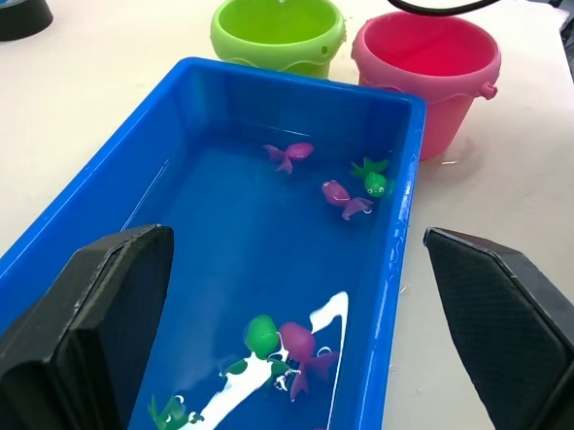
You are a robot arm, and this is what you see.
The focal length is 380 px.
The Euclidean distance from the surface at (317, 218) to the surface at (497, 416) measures 213 millimetres.
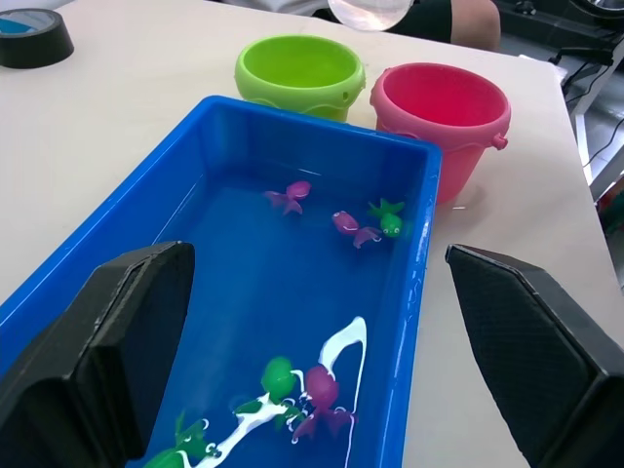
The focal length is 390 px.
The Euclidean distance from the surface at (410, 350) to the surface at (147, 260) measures 134 millimetres.
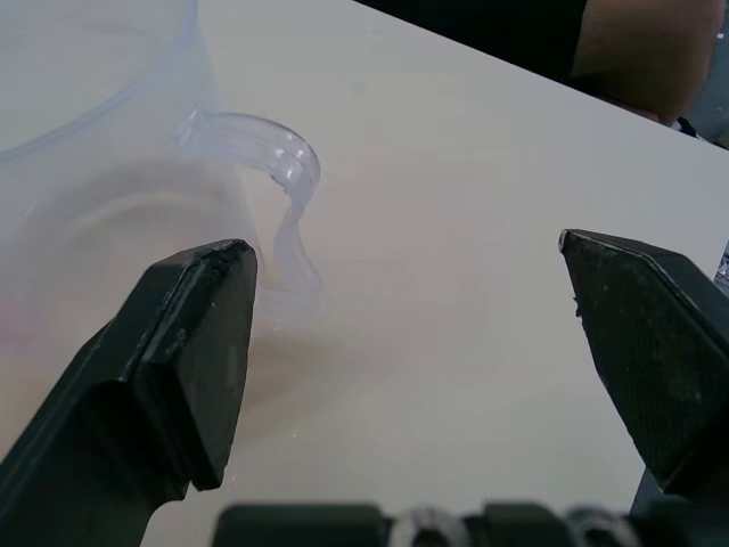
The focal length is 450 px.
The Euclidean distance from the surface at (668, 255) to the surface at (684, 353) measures 19 millimetres.
